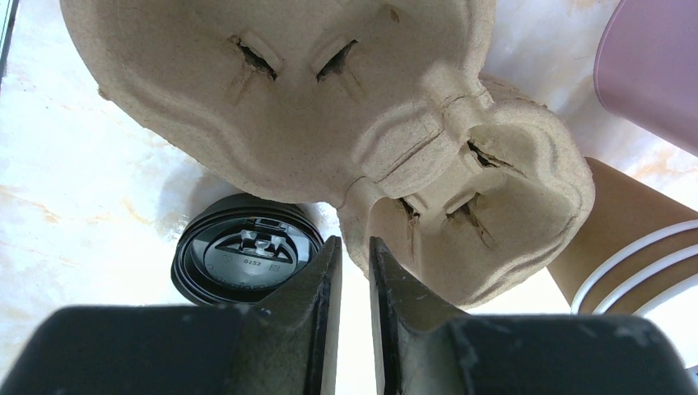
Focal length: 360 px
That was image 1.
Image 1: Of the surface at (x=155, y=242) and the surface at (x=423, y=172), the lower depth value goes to the surface at (x=423, y=172).
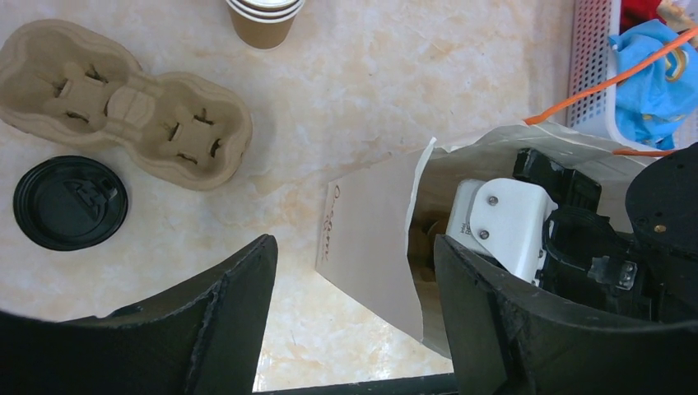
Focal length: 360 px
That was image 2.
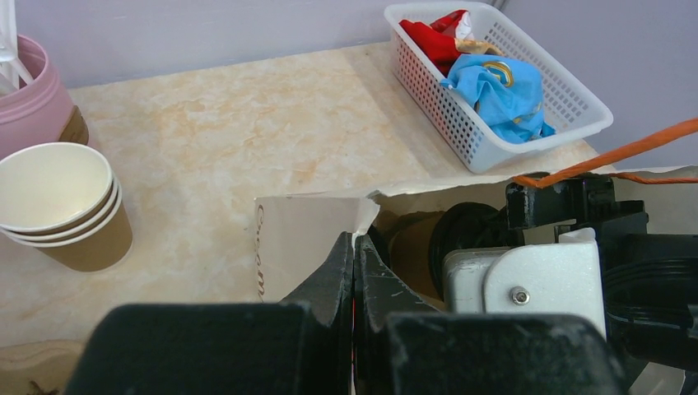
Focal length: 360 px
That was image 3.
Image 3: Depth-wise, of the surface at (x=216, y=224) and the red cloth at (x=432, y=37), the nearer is the surface at (x=216, y=224).
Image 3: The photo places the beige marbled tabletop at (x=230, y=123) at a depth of 0.52 meters.
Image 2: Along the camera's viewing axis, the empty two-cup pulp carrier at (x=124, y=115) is 0.33 meters out.
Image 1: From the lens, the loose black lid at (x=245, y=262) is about 0.23 meters away.
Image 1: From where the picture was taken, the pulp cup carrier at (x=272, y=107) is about 0.15 meters away.
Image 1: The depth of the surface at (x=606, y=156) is 0.25 meters.
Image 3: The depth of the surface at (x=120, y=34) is 0.48 meters.
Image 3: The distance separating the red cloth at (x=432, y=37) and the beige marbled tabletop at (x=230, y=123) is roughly 0.33 meters.
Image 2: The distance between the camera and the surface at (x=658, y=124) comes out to 0.54 meters.
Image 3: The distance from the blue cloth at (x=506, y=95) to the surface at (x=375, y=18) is 0.33 meters.
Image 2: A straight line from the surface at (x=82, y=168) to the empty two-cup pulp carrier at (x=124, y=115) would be 0.08 meters long.
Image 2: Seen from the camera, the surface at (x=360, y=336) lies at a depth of 0.45 meters.
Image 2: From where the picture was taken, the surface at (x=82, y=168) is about 0.36 meters away.
